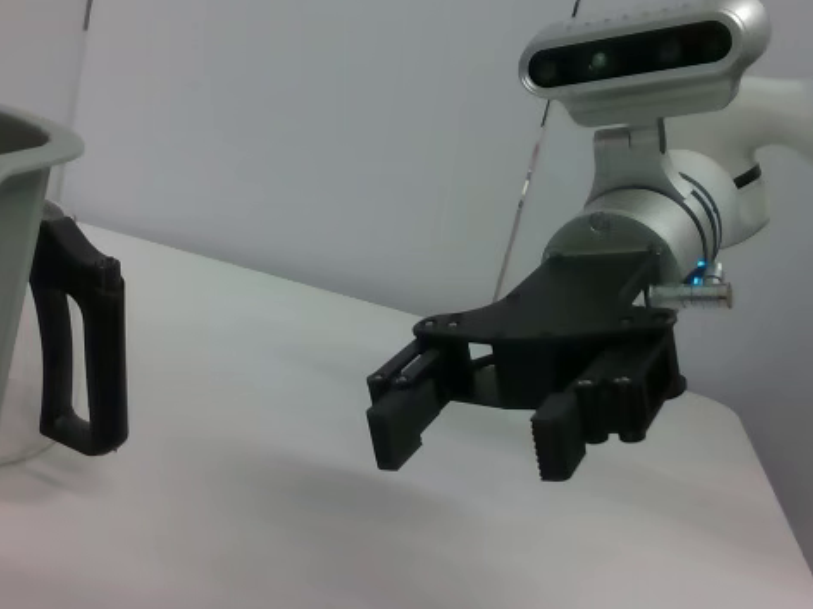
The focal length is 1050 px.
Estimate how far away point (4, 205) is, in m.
0.256
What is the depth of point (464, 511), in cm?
55.5
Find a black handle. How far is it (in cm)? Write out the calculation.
Location: (68, 269)
Endpoints: (72, 221), (87, 454)
Span in the image = sqrt((87 - 72)^2 + (454 - 221)^2) = 233 px
Physical span: about 10.8 cm
Distance = focal length * physical span / span in the image = 1050 * 10.8 / 233 = 48.7 cm
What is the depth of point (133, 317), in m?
0.721
